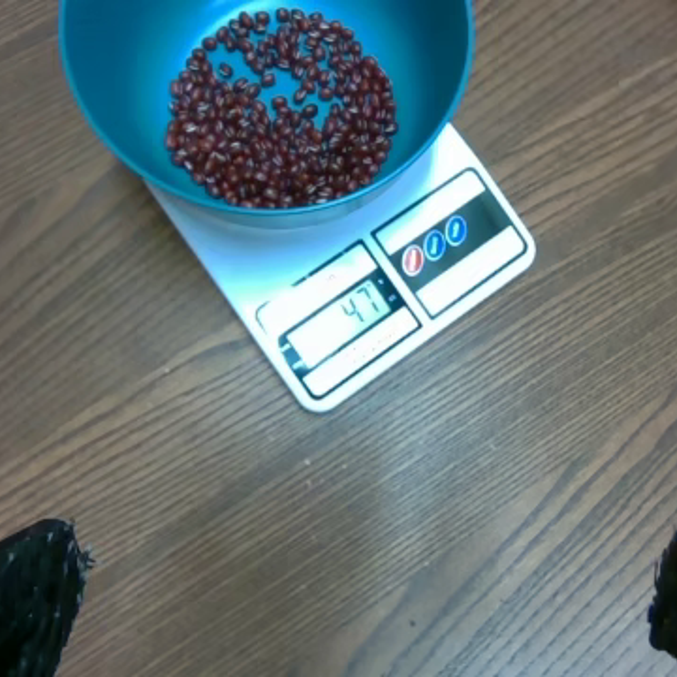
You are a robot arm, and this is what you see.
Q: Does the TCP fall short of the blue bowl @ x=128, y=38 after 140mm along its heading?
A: yes
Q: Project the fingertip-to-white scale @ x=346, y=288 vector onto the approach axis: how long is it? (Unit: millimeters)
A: approx. 222mm
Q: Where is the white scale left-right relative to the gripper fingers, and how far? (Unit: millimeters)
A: left by 17mm
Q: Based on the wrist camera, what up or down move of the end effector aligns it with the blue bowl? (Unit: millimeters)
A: up by 74mm
